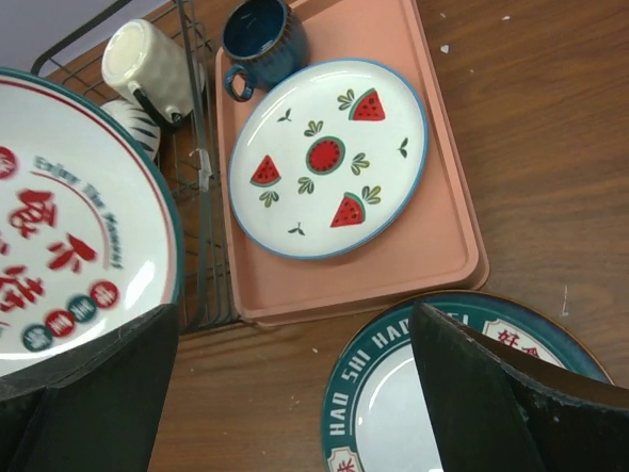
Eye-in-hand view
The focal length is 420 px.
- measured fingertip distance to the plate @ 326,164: 28 cm
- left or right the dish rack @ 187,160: Left
